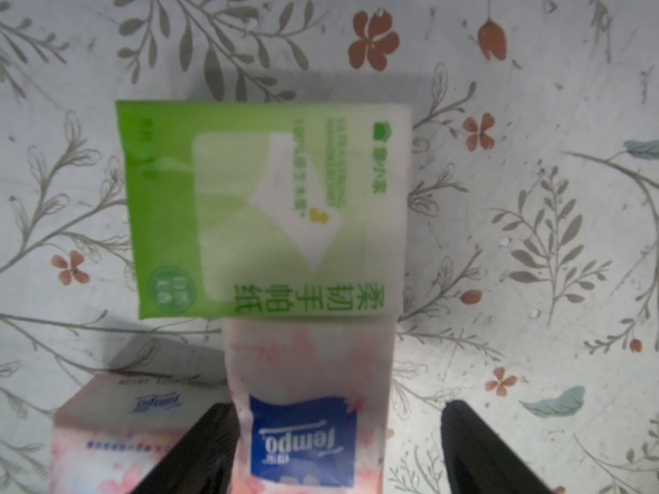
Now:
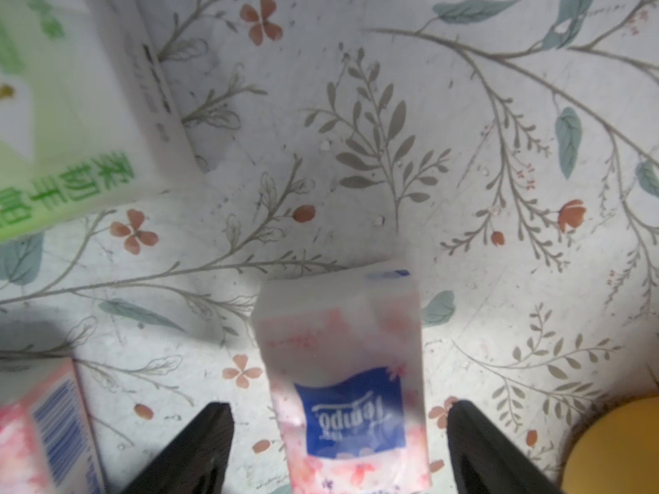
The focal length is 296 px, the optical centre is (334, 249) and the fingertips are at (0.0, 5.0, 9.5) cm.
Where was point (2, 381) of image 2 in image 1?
[199, 396]
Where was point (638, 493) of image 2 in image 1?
out of view
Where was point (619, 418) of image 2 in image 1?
out of view
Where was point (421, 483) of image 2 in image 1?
out of view
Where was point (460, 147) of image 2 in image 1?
[620, 260]
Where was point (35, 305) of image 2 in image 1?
[212, 340]
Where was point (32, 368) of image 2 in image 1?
[215, 389]
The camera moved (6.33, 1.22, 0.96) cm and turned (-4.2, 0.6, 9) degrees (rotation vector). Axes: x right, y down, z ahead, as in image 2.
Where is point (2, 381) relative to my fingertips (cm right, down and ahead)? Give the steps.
Match in image 1: (199, 396)
Lens distortion: small
Without the rotation = (199, 396) rotated by (4.2, -0.6, -9) degrees = (222, 389)
Shift in x = 222 - 2 = 220 px
Pixels from centre = 222 - 334 = -112 px
Depth = (focal length * move right - pixels from centre * move ahead) / shift = (296 * 6.33 - (-112) * 0.96) / 220 = (1873.68 - (-107.52)) / 220 = 1981.2 / 220 = 9.0 cm
Right of the camera ≈ -10.2 cm
Down from the camera ≈ 3.8 cm
Offset = (right, down, depth) - fingertips = (-10.2, 3.8, 9.0) - (0.0, 5.0, 9.5) = (-10.2, -1.2, -0.5) cm
Would closing now pinch that exact spot? no
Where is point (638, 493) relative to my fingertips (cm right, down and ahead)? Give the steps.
Match in image 1: out of view, so can't triangulate
Depth ≈ 11.4 cm
Right of the camera ≈ 11.8 cm
Down from the camera ≈ 8.9 cm
Offset = (right, down, depth) - fingertips = (11.8, 8.9, 11.4) - (0.0, 5.0, 9.5) = (11.8, 3.9, 1.9) cm
Would closing now pinch that exact spot? no
